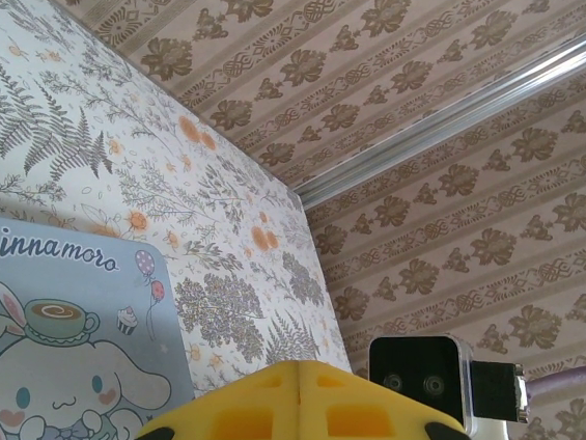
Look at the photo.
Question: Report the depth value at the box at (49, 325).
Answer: Looks like 18.3 cm.

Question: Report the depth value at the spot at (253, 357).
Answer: Looks like 44.8 cm.

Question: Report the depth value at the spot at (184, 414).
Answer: Looks like 6.7 cm.

